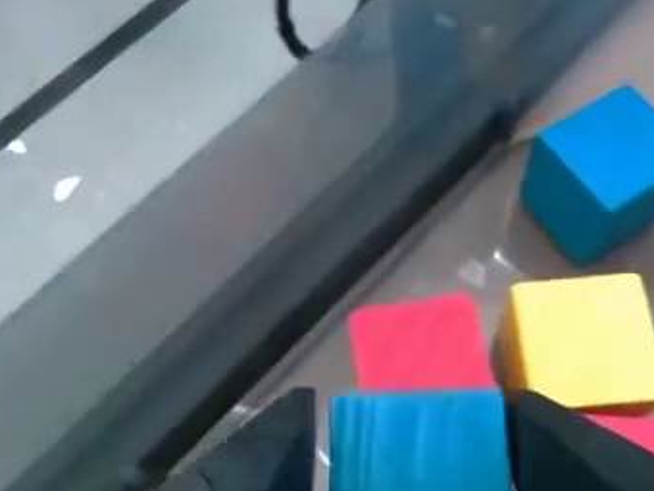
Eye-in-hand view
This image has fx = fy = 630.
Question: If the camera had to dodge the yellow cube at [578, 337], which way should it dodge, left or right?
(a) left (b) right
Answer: (a)

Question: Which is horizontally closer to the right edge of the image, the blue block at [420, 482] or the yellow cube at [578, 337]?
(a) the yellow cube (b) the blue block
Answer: (a)

